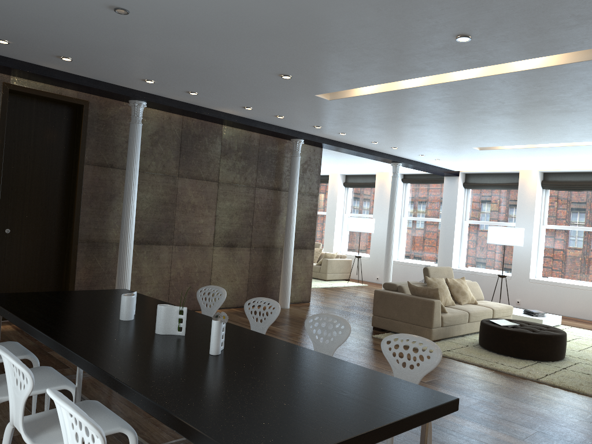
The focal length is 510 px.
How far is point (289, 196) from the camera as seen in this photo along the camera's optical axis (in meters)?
8.76

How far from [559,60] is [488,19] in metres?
1.21

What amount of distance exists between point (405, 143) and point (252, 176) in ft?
8.94

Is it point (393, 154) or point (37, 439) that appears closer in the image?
point (37, 439)

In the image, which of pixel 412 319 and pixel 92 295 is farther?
pixel 412 319

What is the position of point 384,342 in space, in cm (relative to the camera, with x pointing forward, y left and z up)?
(329, -57, -77)

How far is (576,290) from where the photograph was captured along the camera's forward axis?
10.4m

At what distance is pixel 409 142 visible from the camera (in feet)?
28.8

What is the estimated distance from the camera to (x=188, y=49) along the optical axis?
15.6 ft

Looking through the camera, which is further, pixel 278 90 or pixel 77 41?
pixel 278 90

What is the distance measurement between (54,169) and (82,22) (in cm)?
279

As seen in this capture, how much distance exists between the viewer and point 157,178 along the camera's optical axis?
7270mm

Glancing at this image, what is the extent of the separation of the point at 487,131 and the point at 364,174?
7.32 meters

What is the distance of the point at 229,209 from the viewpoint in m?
8.18

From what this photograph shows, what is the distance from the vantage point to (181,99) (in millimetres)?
6879

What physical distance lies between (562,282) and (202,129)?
7.99 meters

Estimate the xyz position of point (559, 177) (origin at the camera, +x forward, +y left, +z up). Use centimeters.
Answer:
(1098, -565, 95)

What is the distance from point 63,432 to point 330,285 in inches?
418

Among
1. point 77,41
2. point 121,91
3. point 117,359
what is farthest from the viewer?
point 121,91

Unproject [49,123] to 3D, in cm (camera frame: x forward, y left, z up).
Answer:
(645, 310, 124)

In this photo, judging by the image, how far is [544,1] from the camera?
3.23 m

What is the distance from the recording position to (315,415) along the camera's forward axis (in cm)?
202

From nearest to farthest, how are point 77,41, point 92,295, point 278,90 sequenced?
point 92,295 → point 77,41 → point 278,90
